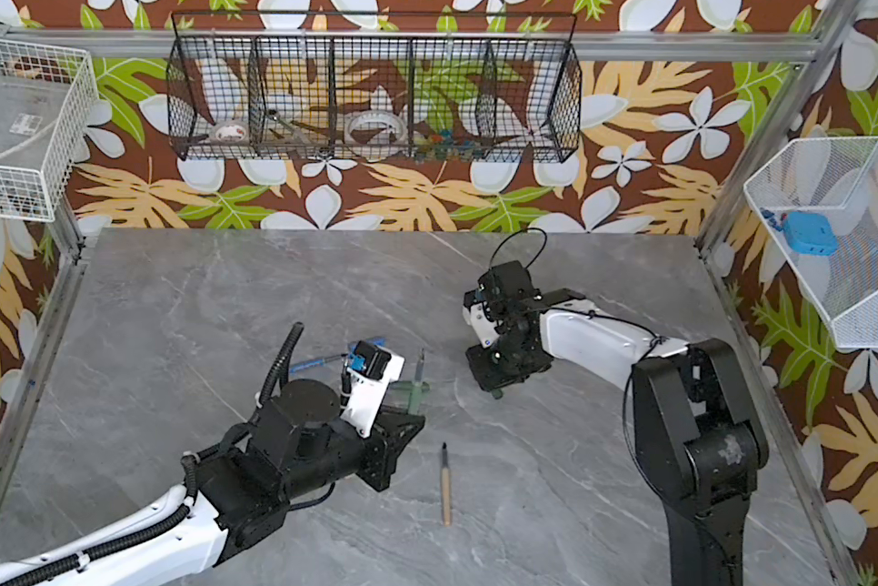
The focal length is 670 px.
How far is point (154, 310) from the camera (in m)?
1.13
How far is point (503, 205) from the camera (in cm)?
121.0
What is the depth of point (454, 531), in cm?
89.1
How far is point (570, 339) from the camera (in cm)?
72.5
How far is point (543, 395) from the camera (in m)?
1.03
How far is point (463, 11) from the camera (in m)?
0.93
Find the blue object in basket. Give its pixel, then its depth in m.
(811, 233), 0.872 m
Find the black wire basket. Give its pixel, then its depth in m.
(258, 85), 0.986 m
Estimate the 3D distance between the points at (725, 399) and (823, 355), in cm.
51.5
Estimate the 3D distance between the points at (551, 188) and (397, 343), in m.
0.40
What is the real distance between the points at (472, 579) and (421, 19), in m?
0.76
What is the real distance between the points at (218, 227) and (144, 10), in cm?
41.8
